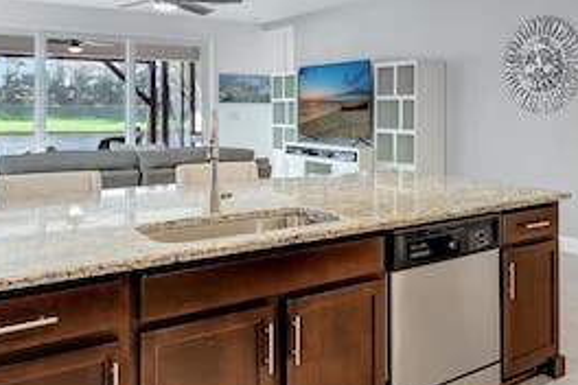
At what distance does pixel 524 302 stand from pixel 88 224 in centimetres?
185

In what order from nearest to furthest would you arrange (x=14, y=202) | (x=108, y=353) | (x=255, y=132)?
(x=108, y=353) → (x=14, y=202) → (x=255, y=132)

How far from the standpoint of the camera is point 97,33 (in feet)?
28.2

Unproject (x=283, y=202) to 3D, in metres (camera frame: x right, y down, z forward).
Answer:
(-0.01, 0.03, 2.65)

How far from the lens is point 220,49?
368 inches

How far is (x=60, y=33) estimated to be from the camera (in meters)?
8.43

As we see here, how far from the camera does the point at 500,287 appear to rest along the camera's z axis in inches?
102

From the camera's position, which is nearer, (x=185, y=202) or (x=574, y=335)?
(x=185, y=202)

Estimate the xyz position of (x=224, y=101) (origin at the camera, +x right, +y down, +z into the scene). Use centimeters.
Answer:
(-94, -145, 949)

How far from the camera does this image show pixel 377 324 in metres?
2.28

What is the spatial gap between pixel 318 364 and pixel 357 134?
16.7 feet

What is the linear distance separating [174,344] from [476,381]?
53.4 inches

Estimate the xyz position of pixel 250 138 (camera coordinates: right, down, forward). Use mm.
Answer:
(-555, -908, 9874)

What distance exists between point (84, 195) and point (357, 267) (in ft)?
4.82

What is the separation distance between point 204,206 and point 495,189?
4.57 feet

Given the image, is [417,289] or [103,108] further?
[103,108]

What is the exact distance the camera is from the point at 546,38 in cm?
490

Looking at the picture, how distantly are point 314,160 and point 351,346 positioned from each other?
18.4 feet

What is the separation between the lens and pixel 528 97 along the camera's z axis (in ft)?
17.0

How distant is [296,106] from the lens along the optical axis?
8230 mm

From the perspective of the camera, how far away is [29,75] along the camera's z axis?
8407 mm

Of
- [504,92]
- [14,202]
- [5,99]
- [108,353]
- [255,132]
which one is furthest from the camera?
[255,132]

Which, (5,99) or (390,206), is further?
(5,99)
